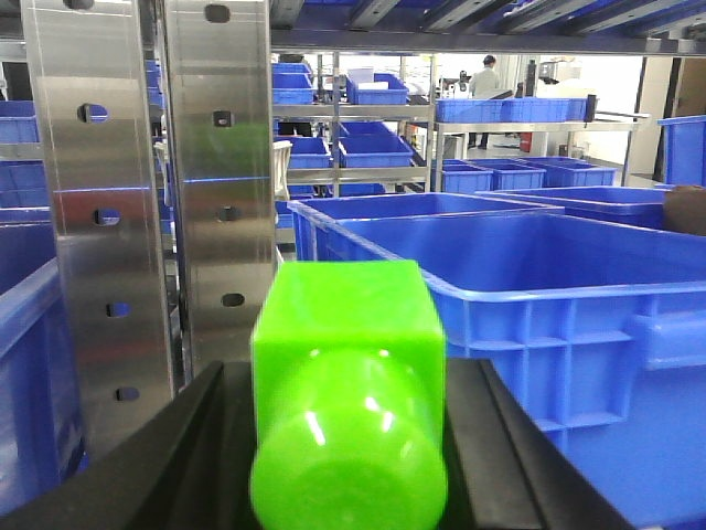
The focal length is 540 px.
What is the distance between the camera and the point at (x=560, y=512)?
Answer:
About 6.7 centimeters
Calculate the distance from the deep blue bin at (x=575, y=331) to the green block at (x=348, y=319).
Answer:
About 23.8 centimeters
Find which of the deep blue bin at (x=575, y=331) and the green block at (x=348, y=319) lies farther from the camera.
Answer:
The deep blue bin
